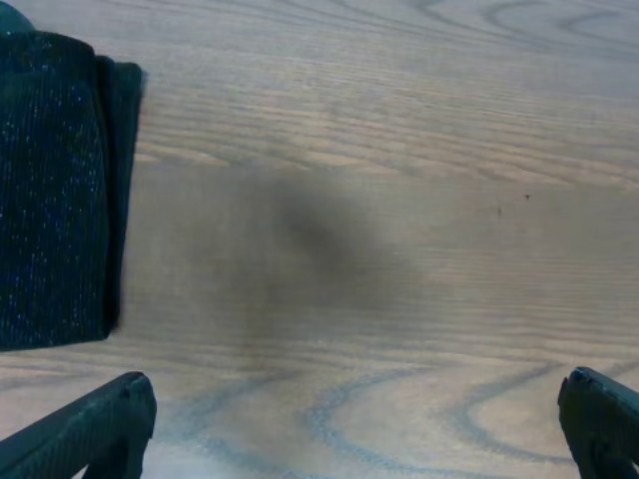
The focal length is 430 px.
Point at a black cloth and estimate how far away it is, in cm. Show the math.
Pixel: (33, 100)
Opposite edges: (35, 31), (35, 346)
Apparent span = 346 − 31 = 315 px
Physical span ≈ 22.4 cm
Depth = focal length × physical span / apparent span = 430 × 22.4 / 315 = 30.6 cm
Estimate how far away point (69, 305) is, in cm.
28.5
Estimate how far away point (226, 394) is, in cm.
31.3
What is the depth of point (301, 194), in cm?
39.1
